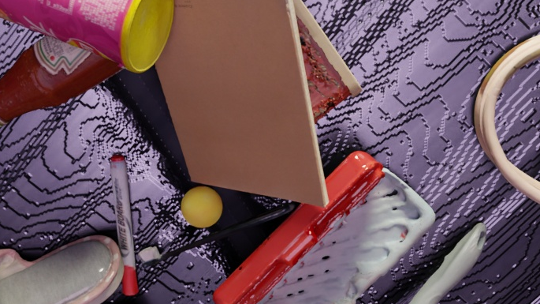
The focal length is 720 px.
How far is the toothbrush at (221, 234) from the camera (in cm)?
68.9
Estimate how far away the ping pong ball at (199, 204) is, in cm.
69.7
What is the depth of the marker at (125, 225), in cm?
71.8
